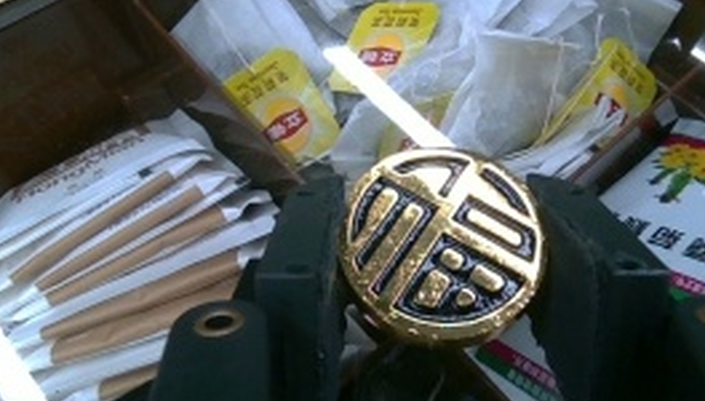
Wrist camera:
Find a round gold knob. Give the pixel, then the depth in centimetres. (441, 247), 8cm
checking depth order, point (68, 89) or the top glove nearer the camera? Not in view.
Find the depth of point (94, 30). (Unit: centimetres) Round it. Just the number. 17
